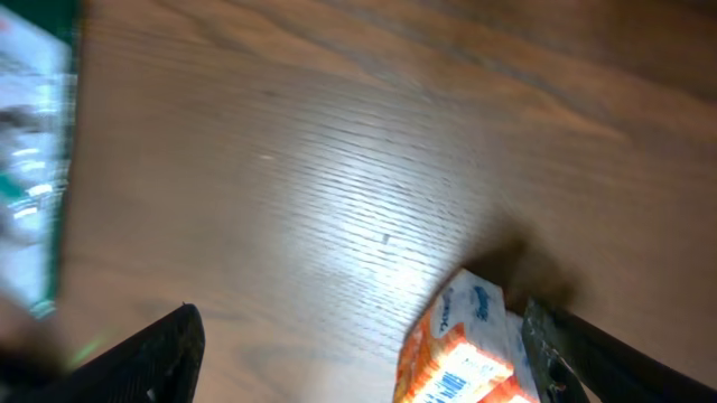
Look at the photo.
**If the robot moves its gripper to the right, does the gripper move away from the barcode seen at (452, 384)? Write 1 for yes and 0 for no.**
0

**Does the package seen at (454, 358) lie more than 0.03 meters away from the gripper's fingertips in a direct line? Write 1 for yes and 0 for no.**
1

